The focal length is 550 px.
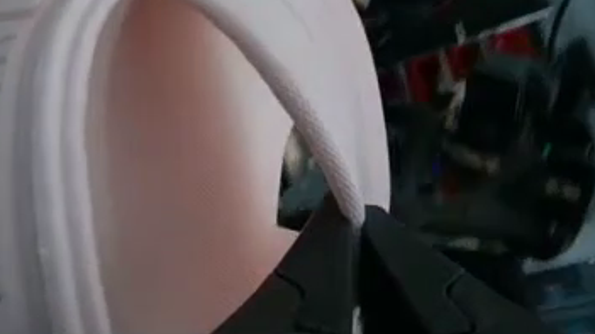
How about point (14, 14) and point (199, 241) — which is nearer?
point (14, 14)

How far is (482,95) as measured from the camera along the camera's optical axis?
0.44 meters

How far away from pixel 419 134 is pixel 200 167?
1.133 feet

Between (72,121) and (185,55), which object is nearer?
(72,121)

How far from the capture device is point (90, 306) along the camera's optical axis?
95 mm

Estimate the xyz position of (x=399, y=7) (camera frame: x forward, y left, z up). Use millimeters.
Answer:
(4096, -770, 1208)

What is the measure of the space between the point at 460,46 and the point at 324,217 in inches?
170.68

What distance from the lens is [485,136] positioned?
0.44 metres

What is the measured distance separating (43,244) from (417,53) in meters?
4.28

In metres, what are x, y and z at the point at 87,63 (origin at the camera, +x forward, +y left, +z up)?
(0.102, 0.039, 0.019)

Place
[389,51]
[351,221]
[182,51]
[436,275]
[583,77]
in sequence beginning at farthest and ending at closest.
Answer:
[389,51]
[583,77]
[182,51]
[351,221]
[436,275]

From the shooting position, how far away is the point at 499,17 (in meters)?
4.18

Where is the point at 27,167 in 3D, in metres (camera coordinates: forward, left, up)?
(0.093, 0.046, 0.000)

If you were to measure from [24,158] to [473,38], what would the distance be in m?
4.36

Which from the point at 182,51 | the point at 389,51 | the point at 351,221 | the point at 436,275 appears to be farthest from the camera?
the point at 389,51

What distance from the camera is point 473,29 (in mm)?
4198

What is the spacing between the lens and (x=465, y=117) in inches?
17.68

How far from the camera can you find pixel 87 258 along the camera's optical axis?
96 millimetres

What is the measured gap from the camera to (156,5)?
0.12 metres

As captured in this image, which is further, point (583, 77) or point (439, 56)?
point (439, 56)

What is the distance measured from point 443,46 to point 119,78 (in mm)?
4281

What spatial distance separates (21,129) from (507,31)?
4.50 meters

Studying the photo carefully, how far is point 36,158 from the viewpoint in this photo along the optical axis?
0.09 meters
